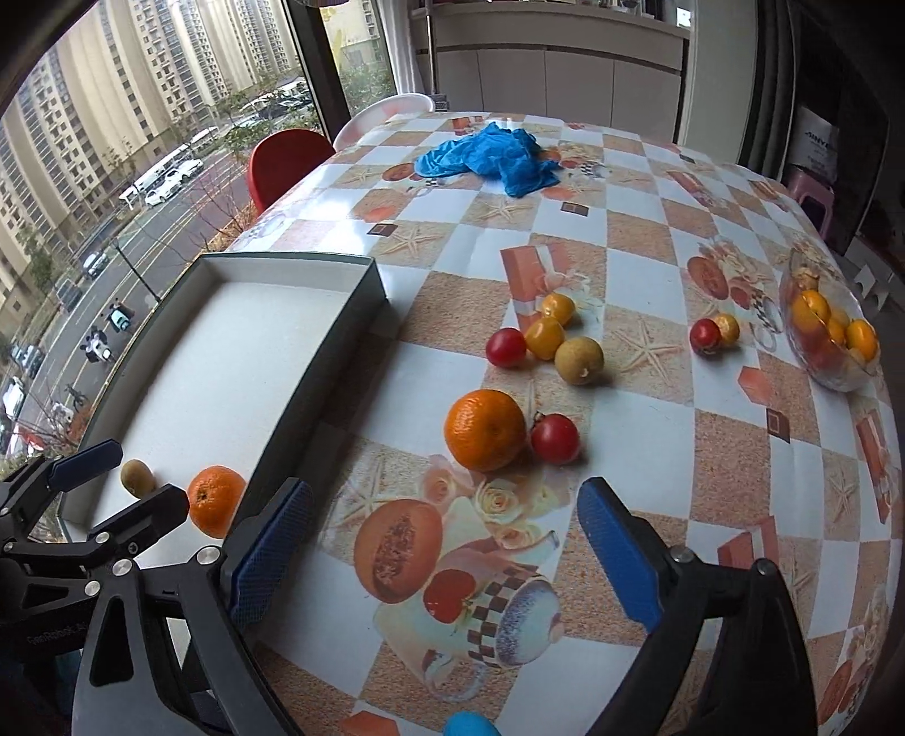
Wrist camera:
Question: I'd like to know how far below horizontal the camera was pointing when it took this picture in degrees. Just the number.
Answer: 56

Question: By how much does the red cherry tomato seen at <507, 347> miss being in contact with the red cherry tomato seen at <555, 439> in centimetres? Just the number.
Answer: 3.8

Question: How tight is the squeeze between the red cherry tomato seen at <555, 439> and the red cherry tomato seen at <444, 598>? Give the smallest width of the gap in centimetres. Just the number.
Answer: 6.3

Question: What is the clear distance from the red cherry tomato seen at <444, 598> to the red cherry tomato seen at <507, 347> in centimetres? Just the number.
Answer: 10.7

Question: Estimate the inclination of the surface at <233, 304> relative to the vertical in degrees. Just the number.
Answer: 89

